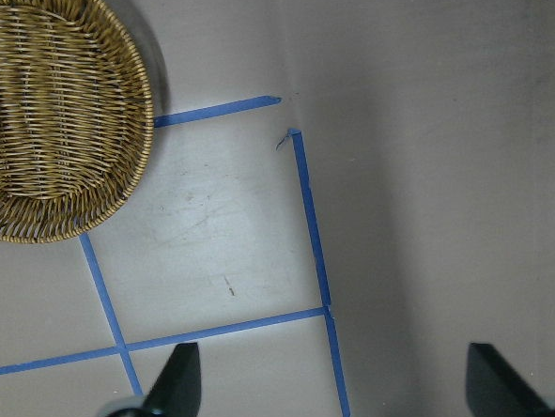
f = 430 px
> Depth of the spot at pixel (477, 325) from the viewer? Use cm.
Depth: 49.0 cm.
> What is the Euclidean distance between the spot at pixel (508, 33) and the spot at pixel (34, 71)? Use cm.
Somewhere around 44.3 cm.
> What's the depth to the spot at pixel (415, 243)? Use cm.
Estimated at 46.2 cm.
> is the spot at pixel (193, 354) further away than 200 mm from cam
nope
